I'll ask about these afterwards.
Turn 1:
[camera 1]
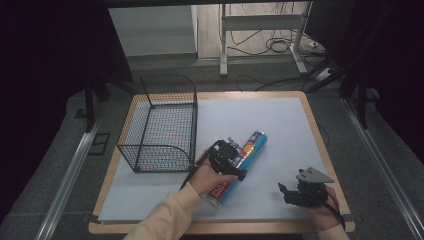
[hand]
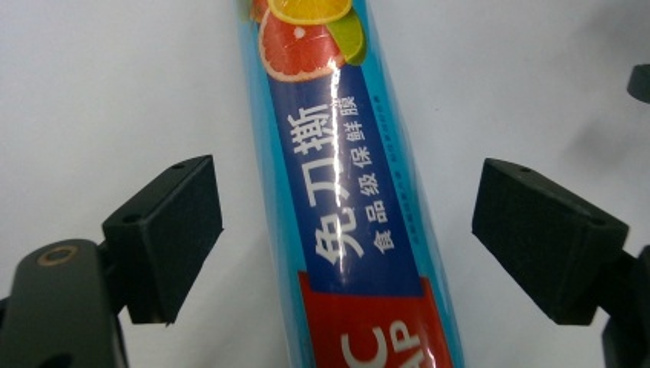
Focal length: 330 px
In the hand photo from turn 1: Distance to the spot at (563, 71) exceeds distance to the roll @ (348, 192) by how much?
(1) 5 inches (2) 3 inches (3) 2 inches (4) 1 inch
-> (2) 3 inches
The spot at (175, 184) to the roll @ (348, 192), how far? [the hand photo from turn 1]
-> 2 inches.
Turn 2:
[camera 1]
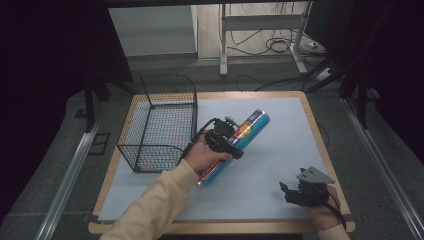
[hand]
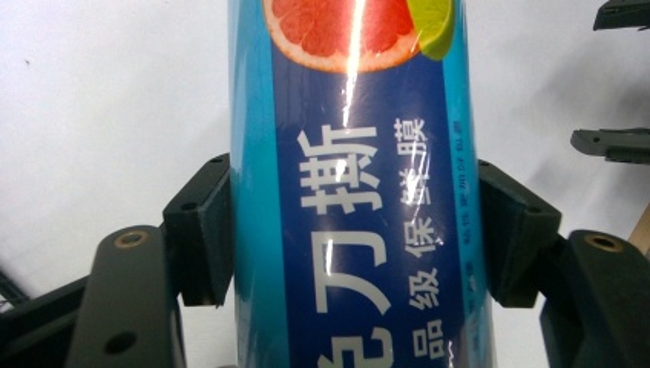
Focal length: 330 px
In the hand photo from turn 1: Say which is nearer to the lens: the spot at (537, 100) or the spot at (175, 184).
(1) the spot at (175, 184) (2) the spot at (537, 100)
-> (1) the spot at (175, 184)
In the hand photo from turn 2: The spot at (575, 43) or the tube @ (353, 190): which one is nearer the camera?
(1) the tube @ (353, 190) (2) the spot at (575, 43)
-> (1) the tube @ (353, 190)
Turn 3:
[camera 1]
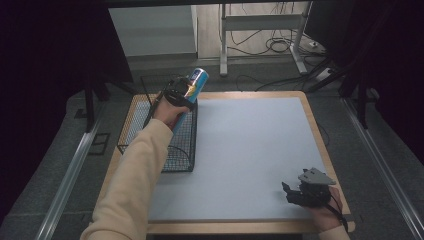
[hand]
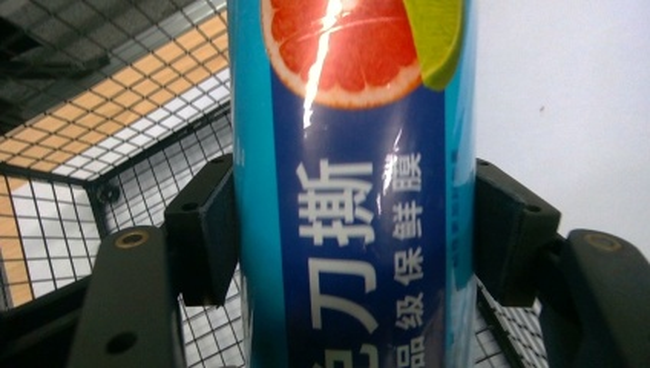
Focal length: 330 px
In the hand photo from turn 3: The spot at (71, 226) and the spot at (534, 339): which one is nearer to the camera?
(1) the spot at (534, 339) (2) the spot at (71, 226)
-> (1) the spot at (534, 339)
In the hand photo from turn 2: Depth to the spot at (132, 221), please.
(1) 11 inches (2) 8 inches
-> (2) 8 inches
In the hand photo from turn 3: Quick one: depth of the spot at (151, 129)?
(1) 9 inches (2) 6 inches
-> (1) 9 inches
